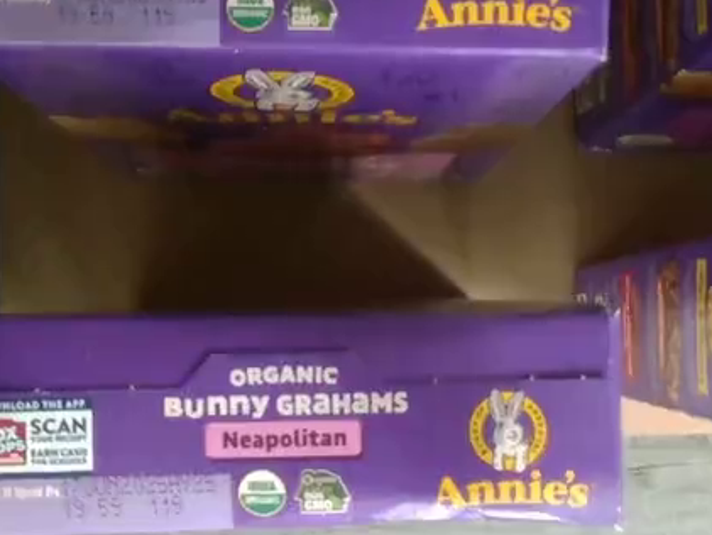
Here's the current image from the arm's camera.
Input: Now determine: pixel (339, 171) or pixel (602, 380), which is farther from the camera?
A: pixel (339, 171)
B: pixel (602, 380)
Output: A
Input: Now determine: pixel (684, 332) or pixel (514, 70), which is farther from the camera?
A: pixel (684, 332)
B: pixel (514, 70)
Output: A
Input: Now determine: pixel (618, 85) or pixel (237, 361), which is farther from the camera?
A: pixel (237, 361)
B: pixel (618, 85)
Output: B
